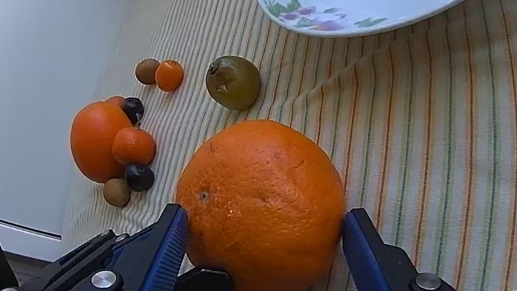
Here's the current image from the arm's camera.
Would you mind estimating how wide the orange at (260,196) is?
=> 0.065 m
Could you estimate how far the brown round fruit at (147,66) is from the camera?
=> 0.324 m
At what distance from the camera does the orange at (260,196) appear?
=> 0.110 m
